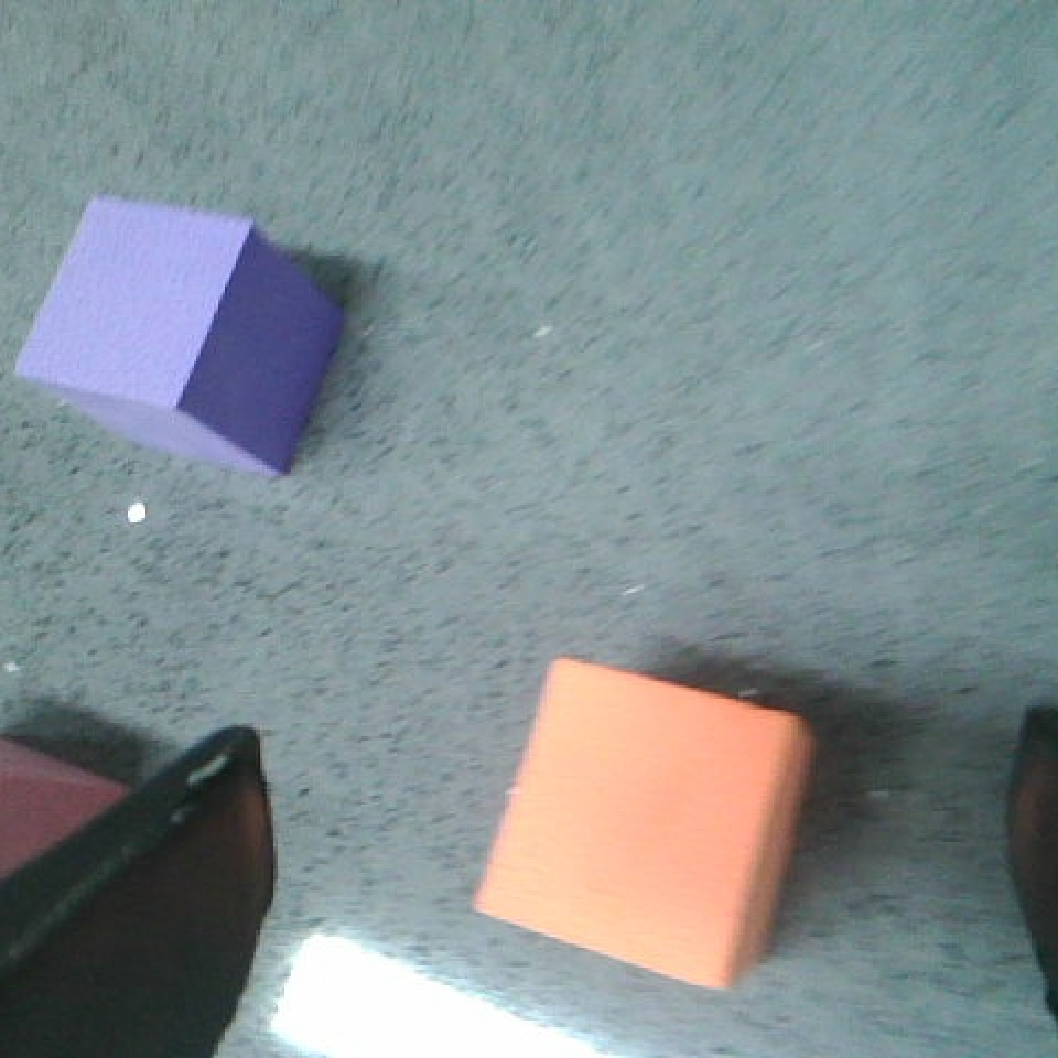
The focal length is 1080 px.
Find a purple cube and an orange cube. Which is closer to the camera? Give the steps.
Purple cube: at (181, 331), depth ≈ 31.7 cm
Orange cube: at (646, 838), depth ≈ 24.1 cm
Comparison: 24.1 < 31.7
Answer: orange cube
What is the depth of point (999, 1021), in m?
0.270
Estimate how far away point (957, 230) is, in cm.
34.1
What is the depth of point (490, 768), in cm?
32.0
